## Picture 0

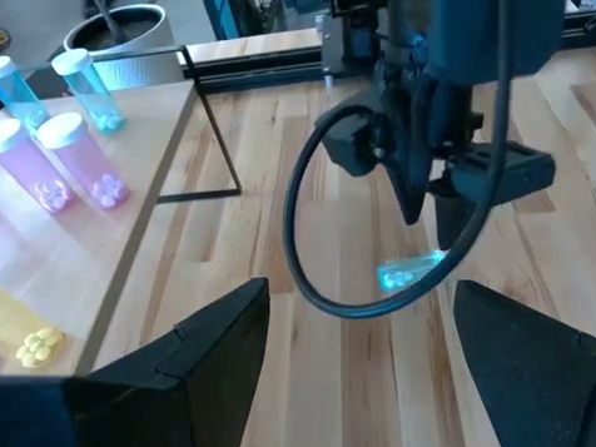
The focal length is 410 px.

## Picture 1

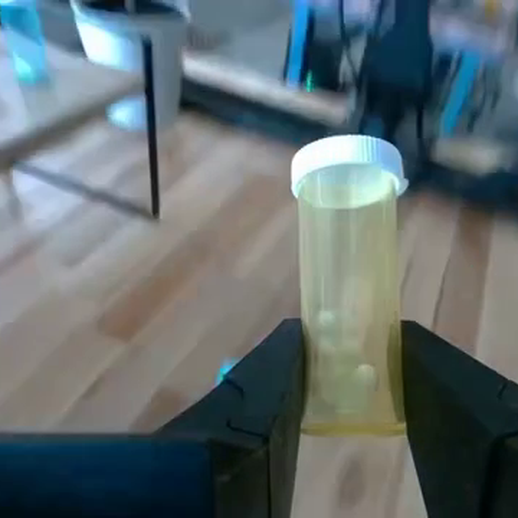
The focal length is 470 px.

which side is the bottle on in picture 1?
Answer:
right
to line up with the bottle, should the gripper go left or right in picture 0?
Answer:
left
